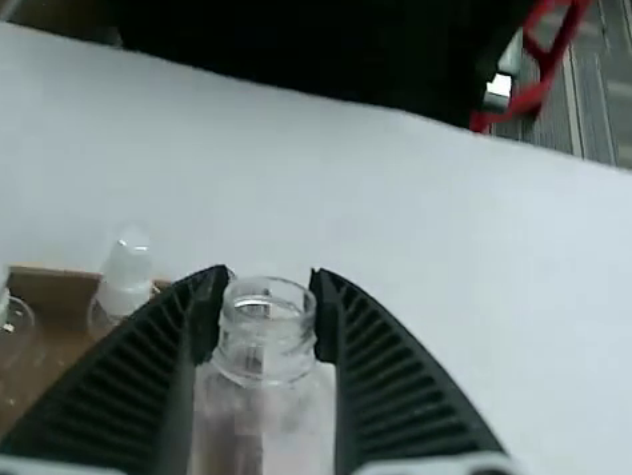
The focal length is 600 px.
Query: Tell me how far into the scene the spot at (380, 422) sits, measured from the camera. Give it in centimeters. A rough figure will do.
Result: 9 centimeters
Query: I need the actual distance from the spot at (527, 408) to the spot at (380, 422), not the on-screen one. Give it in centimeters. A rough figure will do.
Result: 33 centimeters
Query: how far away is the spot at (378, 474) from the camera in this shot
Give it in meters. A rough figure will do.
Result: 0.08 meters
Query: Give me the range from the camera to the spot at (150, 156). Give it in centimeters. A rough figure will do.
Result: 44 centimeters
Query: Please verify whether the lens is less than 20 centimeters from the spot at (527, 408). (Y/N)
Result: N
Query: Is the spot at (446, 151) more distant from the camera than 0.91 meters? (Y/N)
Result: N
